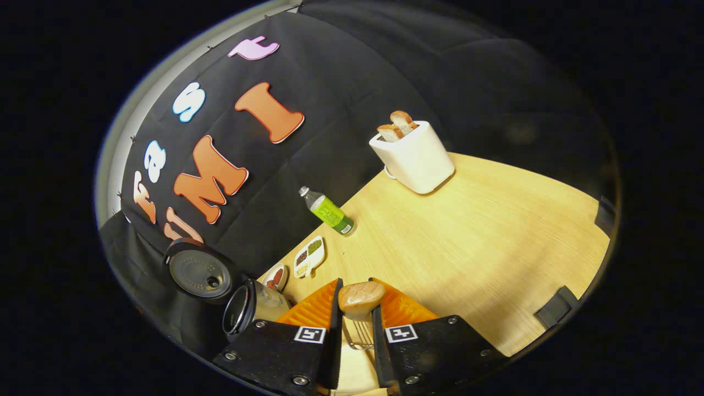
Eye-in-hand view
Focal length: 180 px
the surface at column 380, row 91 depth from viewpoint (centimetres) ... 58
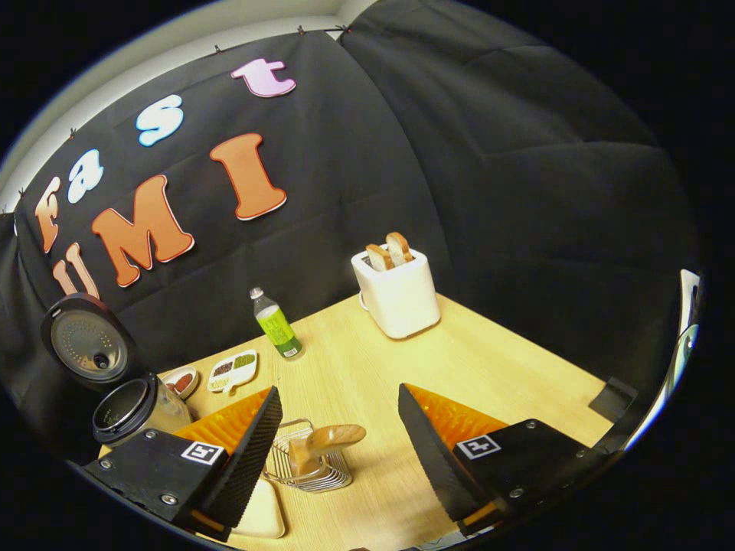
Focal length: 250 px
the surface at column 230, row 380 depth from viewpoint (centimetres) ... 48
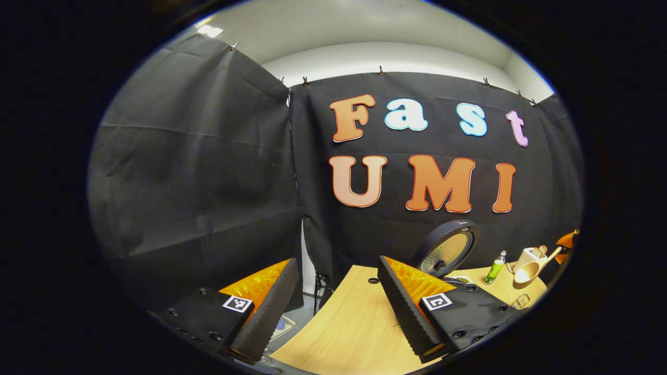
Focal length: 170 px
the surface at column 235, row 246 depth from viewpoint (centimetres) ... 54
